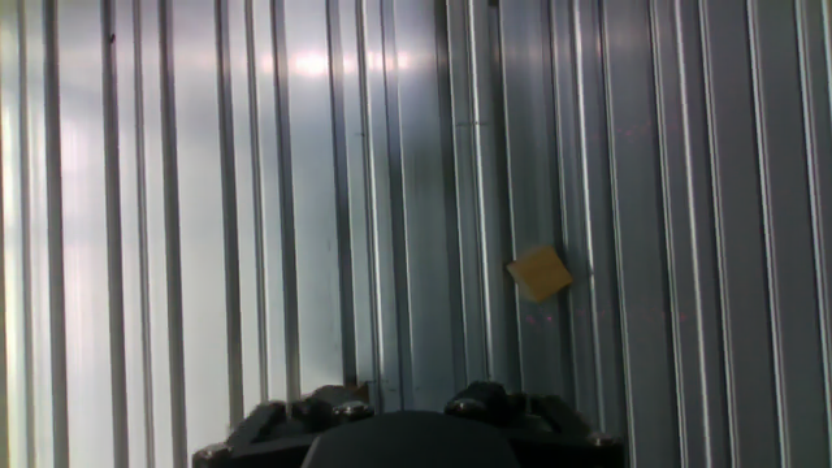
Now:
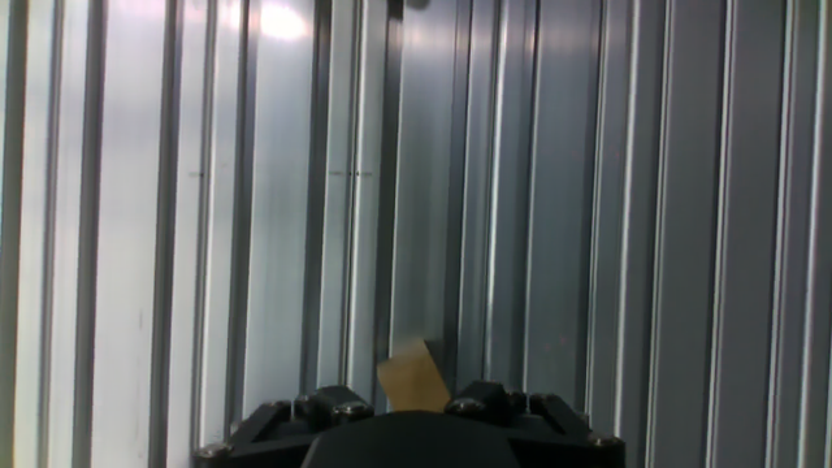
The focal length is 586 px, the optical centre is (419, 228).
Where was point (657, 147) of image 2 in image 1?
[705, 114]
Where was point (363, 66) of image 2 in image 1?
[476, 73]
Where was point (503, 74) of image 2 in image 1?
[581, 69]
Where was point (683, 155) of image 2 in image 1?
[726, 118]
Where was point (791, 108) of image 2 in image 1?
[805, 76]
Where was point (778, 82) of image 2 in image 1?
[792, 57]
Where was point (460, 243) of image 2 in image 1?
[562, 199]
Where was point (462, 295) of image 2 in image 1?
[567, 238]
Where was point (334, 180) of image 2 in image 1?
[462, 158]
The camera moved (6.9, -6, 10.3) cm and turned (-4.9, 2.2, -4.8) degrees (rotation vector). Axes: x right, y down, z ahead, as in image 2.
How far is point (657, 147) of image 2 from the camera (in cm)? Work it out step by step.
Match in image 1: (705, 114)
Lens distortion: small
Corrected for the turn = (705, 114) rotated by (4.9, -2.2, 4.8) degrees = (693, 87)
Parallax in y = 87 - 147 = -60 px
Pixels from centre = 87 - 228 = -141 px
Depth = (focal length * move down - pixels from centre * move ahead) / parallax = (586 * (-6) - (-141) * 10.3) / (-60) = (-3516 - (-1452.3)) / (-60) = -2063.7 / (-60) = 34.4 cm
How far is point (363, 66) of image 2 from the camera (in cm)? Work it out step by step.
Match in image 1: (476, 73)
Lens distortion: small
Corrected for the turn = (476, 73) rotated by (4.9, -2.2, 4.8) degrees = (470, 23)
Parallax in x = 470 - 363 = 107 px
Pixels from centre = 470 - 419 = 51 px
Depth = (focal length * move right - pixels from centre * move ahead) / parallax = (586 * 6.9 - 51 * 10.3) / 107 = (4043.4 - 525.3) / 107 = 3518.1 / 107 = 32.9 cm
